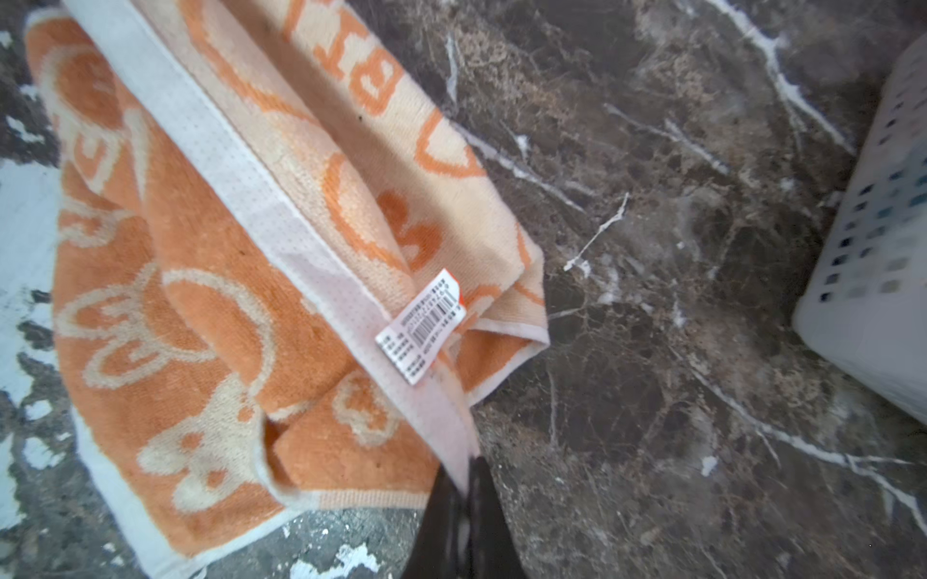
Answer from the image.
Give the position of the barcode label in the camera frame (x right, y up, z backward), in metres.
(-0.014, -0.013, -0.091)
